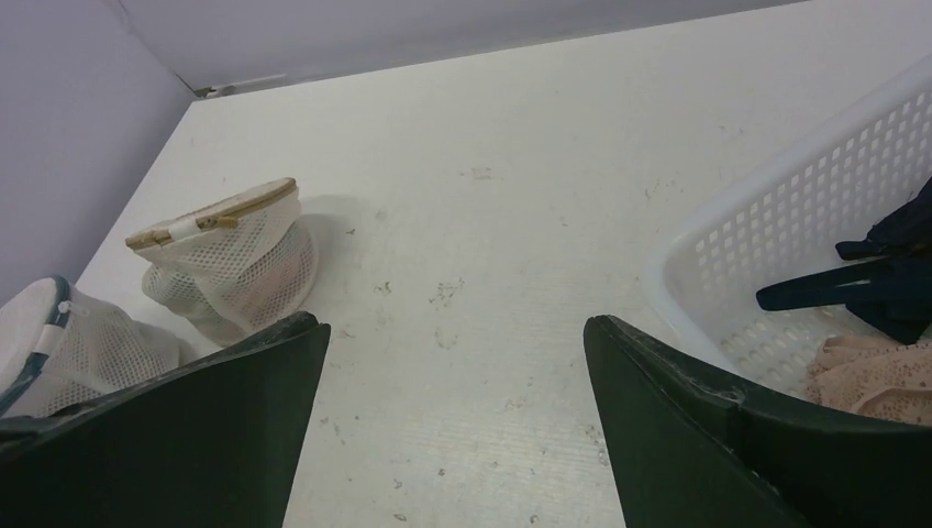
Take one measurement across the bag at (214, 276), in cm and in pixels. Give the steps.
True span ≈ 15.8 cm
Edge pixels: (153, 299), (311, 240)
Span in pixels = √((311 − 153)² + (299 − 240)²) = 169 px
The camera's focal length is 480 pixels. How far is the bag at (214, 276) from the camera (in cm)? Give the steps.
Distance from the camera = focal length × true span / span in pixels = 480 × 15.8 / 169 = 44.9 cm
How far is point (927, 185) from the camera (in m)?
0.322
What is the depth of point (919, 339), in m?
0.287
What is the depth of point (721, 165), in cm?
42.3
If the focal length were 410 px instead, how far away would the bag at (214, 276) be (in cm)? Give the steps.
Distance from the camera = focal length × true span / span in pixels = 410 × 15.8 / 169 = 38.3 cm
